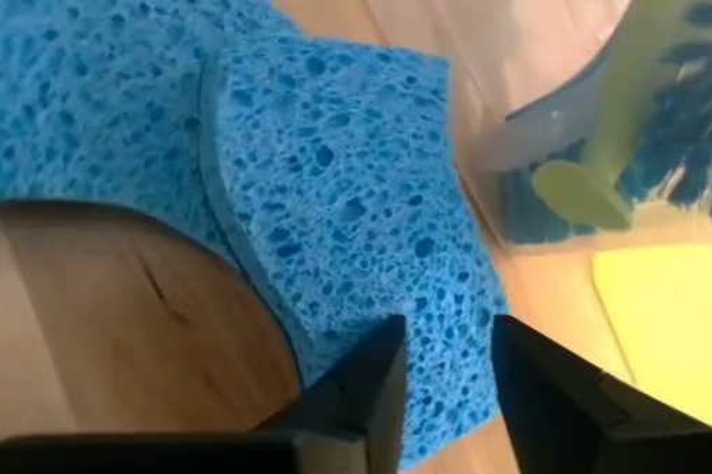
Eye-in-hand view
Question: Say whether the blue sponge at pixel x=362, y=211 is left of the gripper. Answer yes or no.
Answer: Yes.

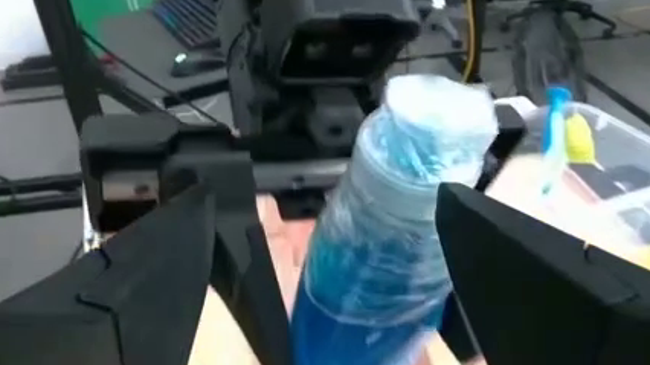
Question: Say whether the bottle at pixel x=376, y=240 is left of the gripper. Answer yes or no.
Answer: No.

